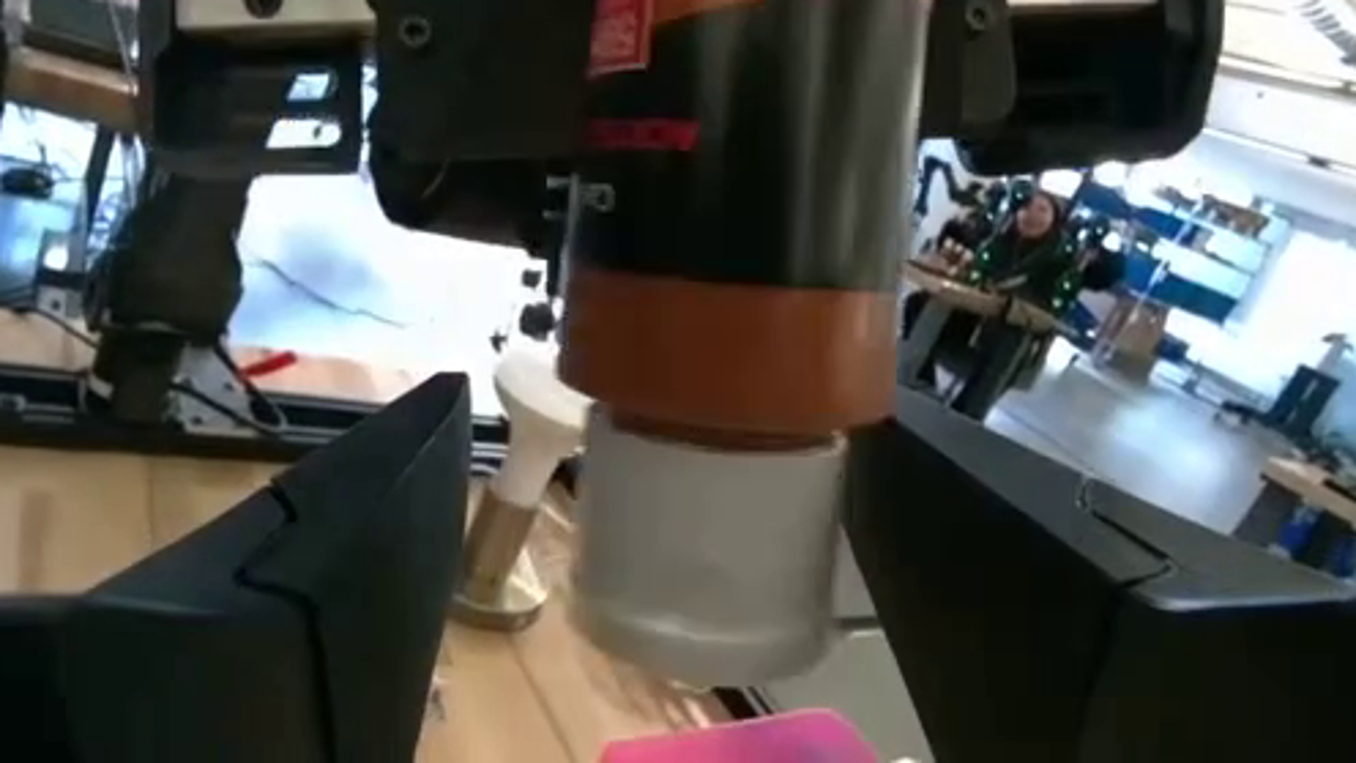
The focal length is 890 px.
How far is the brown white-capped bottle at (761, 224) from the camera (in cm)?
7.8
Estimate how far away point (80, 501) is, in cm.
54.7
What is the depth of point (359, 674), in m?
0.066
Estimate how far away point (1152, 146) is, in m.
0.159
